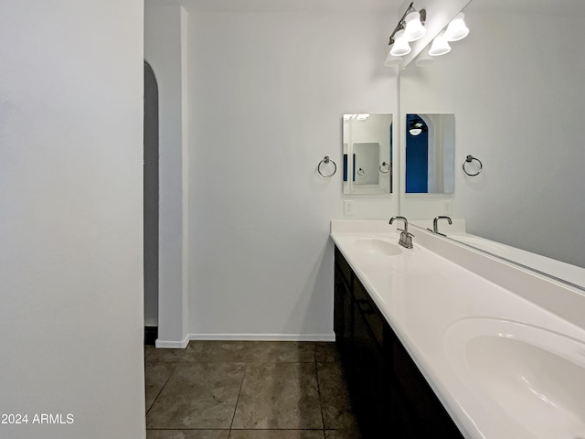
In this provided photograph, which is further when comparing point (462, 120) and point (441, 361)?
point (462, 120)

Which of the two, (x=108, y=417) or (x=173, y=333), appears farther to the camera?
(x=173, y=333)

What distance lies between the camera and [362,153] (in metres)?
2.27

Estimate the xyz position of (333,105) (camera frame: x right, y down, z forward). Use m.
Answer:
(0.32, -0.91, 2.24)

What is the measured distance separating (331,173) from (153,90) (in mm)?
1700

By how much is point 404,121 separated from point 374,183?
0.52 m

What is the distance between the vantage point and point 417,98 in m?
2.00

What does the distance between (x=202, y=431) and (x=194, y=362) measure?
0.64 metres

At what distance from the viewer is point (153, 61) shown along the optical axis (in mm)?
2150

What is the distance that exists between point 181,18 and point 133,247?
6.53 feet

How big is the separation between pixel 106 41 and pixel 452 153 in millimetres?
1680

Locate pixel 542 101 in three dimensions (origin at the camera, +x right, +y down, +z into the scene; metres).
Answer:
(0.88, -0.41, 0.99)

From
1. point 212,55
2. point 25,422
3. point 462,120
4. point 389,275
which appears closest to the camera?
point 25,422

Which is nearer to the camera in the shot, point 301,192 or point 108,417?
point 108,417

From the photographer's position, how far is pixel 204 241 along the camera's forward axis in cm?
230

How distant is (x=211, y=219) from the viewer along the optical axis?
229 centimetres

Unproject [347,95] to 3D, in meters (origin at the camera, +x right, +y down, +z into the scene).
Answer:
(0.44, -0.99, 2.23)

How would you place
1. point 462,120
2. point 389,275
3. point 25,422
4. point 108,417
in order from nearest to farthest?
point 25,422 < point 108,417 < point 389,275 < point 462,120

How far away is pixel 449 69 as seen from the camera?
158cm

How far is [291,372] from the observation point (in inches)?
75.3

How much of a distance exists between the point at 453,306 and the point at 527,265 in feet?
1.16

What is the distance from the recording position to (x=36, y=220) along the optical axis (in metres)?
0.62

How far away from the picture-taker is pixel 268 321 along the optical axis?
2336 mm
